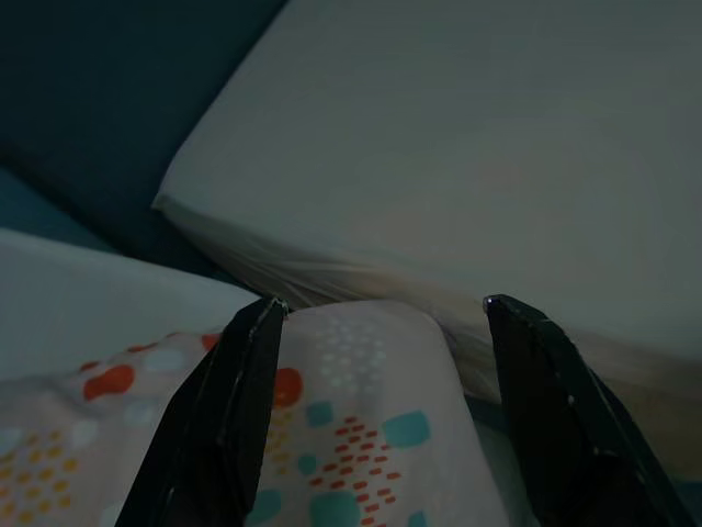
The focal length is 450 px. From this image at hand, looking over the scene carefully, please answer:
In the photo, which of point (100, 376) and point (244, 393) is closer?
point (244, 393)

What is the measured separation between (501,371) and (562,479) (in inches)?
1.20

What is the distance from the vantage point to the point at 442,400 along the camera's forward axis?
34.4cm

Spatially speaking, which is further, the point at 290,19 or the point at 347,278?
the point at 290,19

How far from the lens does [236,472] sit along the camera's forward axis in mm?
74

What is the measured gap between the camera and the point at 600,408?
0.236ft

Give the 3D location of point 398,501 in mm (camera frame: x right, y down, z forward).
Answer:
(27, 147, 278)

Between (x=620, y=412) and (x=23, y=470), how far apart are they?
318 millimetres

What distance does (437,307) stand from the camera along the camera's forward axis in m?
0.40

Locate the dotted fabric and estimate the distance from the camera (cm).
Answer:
(361, 438), 30.0 cm

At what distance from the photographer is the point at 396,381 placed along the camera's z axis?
1.116ft

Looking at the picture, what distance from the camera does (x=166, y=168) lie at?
632mm

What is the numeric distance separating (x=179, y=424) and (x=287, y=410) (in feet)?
0.82

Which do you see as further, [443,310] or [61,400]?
[443,310]

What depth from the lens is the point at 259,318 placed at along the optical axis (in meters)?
0.09

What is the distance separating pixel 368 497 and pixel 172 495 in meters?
0.24

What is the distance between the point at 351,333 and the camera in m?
0.37

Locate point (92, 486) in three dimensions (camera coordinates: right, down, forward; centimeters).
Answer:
(-15.1, 12.8, 25.7)
